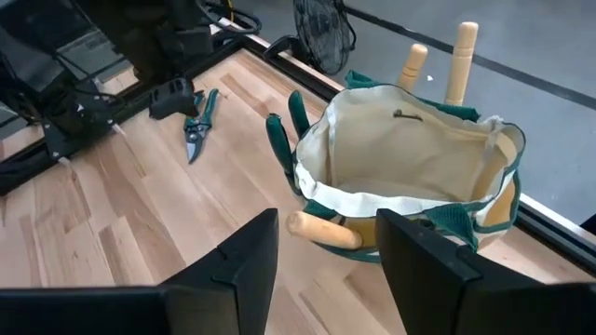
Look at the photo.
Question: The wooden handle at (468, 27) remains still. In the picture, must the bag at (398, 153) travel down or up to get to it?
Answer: Up

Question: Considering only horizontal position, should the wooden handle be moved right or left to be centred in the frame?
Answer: Left

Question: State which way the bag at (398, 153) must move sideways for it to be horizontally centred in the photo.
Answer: Left

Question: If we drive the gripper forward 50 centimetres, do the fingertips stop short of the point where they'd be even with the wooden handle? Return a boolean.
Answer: False

